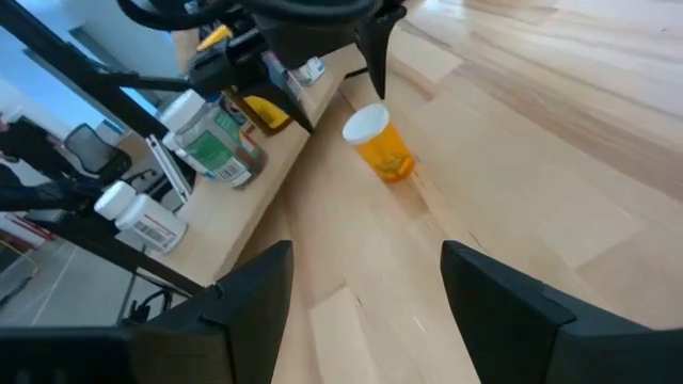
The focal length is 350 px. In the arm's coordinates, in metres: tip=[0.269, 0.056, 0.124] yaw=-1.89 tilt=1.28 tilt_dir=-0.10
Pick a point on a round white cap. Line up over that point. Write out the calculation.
Round white cap: pixel (117, 197)
Where the gripper would land: below the picture
Offset right in the picture: about -0.312 m
Offset up in the picture: about 0.217 m
Picture right, in the arm's axes = (cos(yaw), sin(yaw)) = (cos(-1.89), sin(-1.89)) = (-0.314, -0.949)
Picture up, in the arm's axes = (-sin(yaw), cos(yaw)) = (0.949, -0.314)
Move = offset right * picture right + offset up * picture up = -0.312 * (-0.314, -0.949) + 0.217 * (0.949, -0.314) = (0.304, 0.228) m
New position = tip + move = (0.269, 0.056) + (0.304, 0.228) = (0.573, 0.284) m
Length of the move = sqrt(0.304^2 + 0.228^2) = 0.380 m
Lined up to begin with (within 0.02 m)? 0.380 >= 0.02, so no
